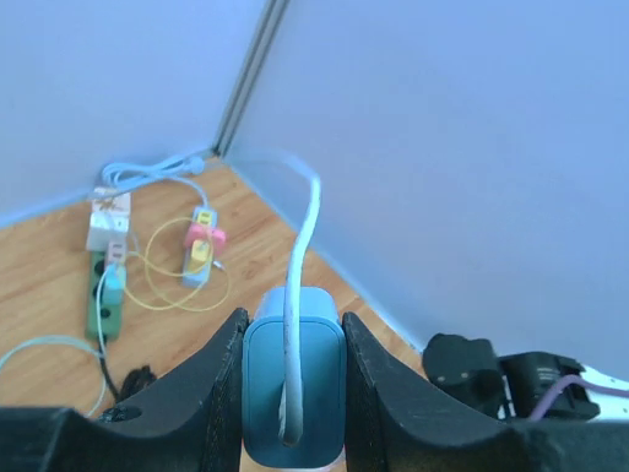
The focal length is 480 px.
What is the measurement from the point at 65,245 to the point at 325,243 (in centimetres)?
52.4

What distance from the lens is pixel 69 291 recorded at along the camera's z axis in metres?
0.708

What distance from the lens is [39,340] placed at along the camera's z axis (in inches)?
25.28

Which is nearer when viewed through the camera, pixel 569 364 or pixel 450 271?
pixel 569 364

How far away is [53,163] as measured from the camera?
741 millimetres

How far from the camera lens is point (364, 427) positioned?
0.086 metres

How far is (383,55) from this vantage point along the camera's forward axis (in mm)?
836

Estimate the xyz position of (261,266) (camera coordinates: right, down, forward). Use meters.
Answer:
(-0.102, 0.059, 0.915)

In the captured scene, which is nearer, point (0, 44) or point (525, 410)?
point (525, 410)

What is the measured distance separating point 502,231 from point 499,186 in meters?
0.081

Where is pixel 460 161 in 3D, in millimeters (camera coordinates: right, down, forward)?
(250, -128, 837)

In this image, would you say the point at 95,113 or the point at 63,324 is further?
the point at 95,113

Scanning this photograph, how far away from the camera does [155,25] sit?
708mm

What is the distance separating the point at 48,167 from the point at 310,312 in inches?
29.63

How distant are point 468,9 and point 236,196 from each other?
1.804 ft

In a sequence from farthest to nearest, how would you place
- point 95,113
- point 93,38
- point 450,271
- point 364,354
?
1. point 450,271
2. point 95,113
3. point 93,38
4. point 364,354

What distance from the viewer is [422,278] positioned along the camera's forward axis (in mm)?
968

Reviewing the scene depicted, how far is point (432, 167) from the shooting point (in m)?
0.868

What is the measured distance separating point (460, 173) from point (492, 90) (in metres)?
0.147

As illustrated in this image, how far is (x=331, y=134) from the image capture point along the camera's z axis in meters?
0.952

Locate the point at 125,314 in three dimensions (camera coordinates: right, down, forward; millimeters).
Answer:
(-293, 122, 726)

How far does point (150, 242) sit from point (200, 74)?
320mm

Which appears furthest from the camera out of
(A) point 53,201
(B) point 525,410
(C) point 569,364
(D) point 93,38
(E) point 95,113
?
(A) point 53,201
